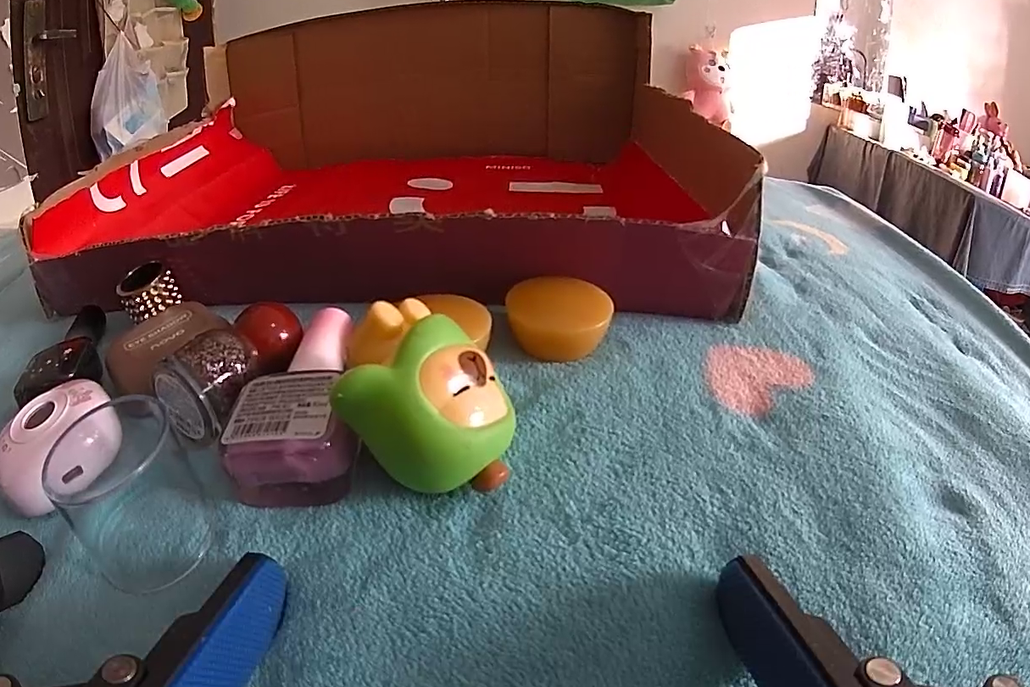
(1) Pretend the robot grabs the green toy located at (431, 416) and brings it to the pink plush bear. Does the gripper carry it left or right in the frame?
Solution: right
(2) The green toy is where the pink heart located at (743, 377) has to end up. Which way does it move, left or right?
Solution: left
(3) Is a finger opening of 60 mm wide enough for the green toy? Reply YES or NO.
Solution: YES.
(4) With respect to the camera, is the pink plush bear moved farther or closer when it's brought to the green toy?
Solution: closer
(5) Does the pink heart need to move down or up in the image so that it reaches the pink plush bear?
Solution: up
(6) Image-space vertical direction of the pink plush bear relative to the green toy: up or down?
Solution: up
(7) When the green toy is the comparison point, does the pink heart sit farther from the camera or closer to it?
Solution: farther
